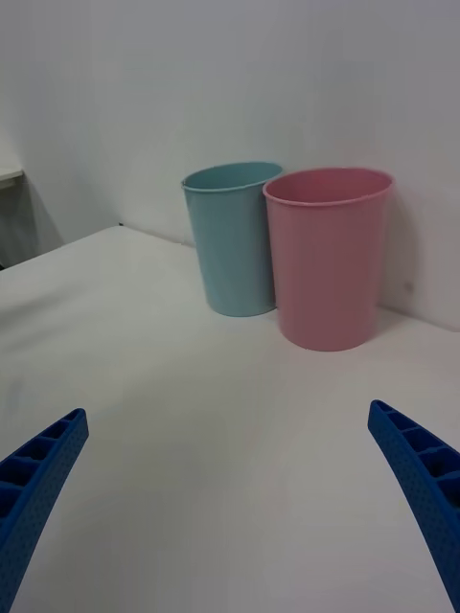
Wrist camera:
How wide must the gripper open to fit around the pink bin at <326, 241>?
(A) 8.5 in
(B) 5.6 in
B

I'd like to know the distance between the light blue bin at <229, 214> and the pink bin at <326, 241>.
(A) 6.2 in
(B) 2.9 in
A

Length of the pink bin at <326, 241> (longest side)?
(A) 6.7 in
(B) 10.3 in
B

